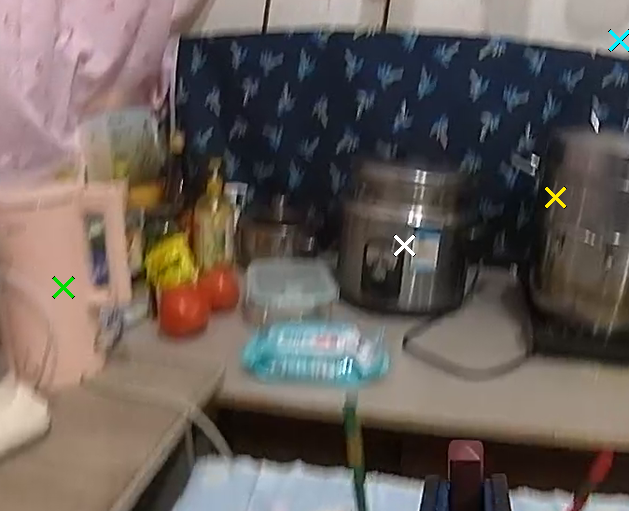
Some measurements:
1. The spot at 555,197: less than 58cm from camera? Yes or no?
no
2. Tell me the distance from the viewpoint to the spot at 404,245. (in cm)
96.2
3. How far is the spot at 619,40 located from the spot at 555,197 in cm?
56.9
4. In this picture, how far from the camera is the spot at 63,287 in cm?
68.3
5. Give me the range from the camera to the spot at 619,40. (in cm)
112.8
